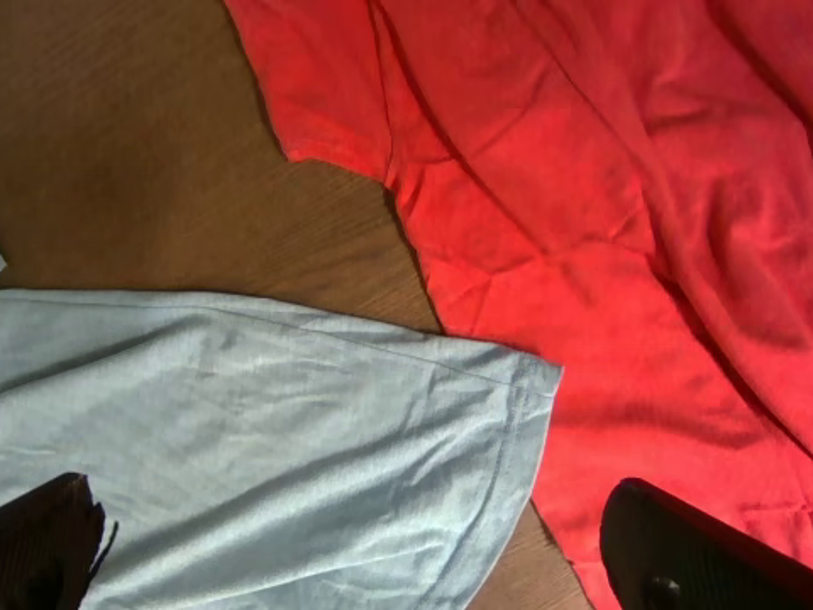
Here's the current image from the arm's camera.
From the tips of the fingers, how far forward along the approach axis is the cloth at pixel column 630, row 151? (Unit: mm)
221 mm

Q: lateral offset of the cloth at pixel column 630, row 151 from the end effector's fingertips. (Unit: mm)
Right by 145 mm

